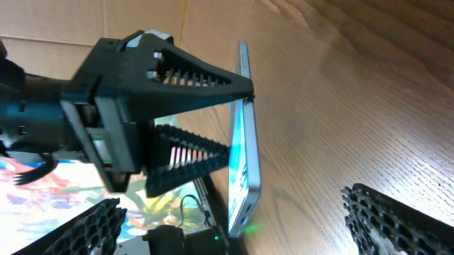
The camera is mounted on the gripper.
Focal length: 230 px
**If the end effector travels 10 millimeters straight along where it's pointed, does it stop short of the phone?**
yes

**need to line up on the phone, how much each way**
right 10 millimeters; up 1 millimeter

